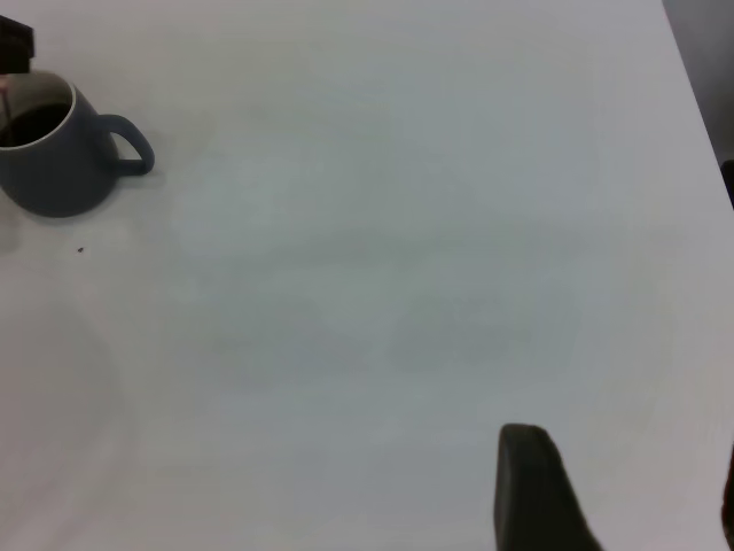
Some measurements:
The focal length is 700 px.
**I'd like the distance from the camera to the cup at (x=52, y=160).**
about 52.7 centimeters

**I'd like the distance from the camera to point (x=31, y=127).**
about 57.6 centimeters

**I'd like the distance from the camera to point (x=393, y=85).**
about 64.1 centimeters

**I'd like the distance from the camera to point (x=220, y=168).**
about 59.9 centimeters

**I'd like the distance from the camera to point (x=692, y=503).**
about 44.9 centimeters

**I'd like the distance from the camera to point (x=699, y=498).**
about 45.0 centimeters

